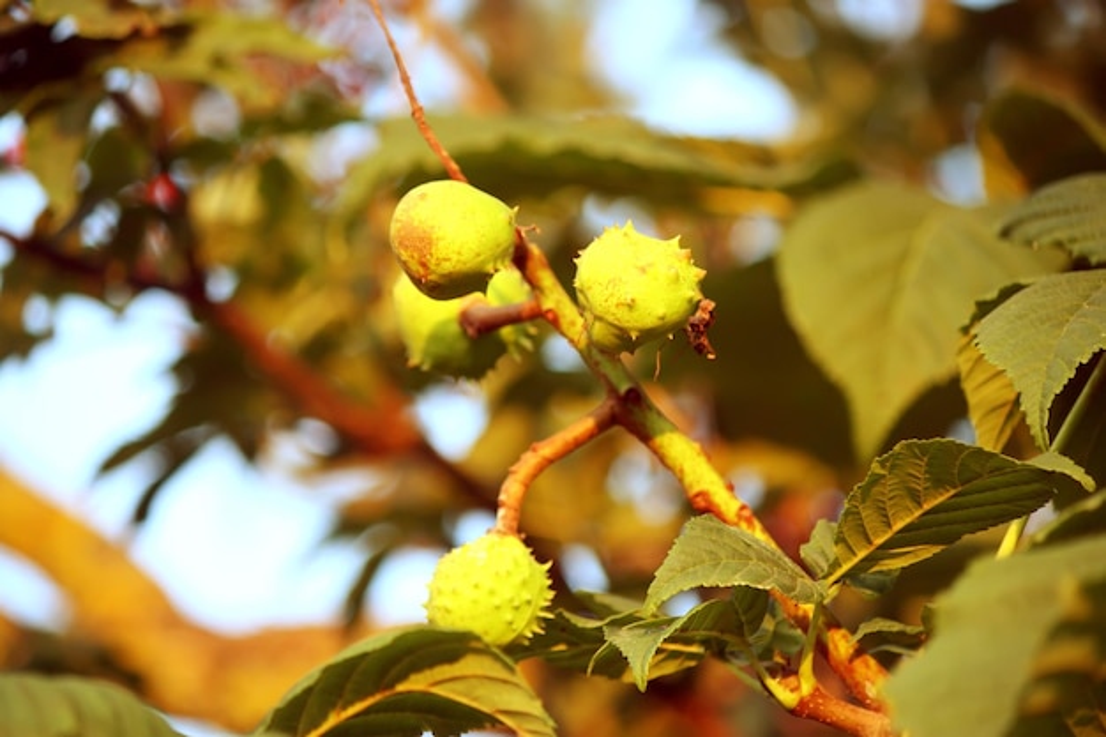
depth of the thin stem near (x=688, y=463)

61.3 centimeters

For the sunlit leaf near (x=889, y=292), is its width over 20 centimeters?

no

Quick question, how long is the thin stem near (x=688, y=463)?

17.4 centimeters

open gripper how much for the reddish-brown branch near (x=548, y=458)?

0.8 centimeters

What's the end-to-end length of the reddish-brown branch near (x=548, y=458)?

5.1 centimeters

Could you tell me the width of the thin stem near (x=688, y=463)?

1.1 centimeters

